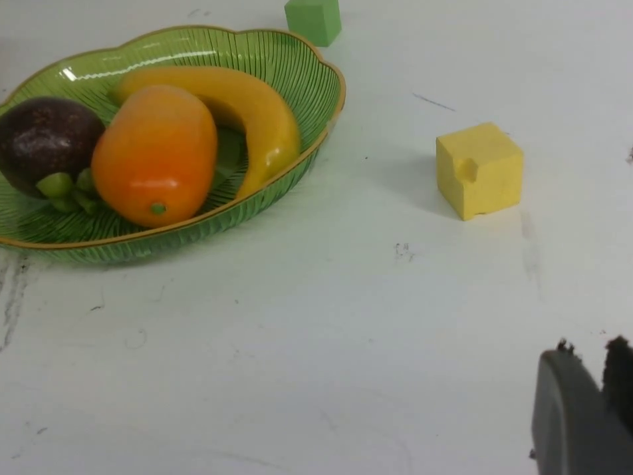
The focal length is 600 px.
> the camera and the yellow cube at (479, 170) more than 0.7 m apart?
Nope
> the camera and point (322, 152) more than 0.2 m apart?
Yep
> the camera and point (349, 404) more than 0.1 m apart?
Yep
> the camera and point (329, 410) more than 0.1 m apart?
Yep
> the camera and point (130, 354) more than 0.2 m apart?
Yep
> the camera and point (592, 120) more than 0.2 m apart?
Yep
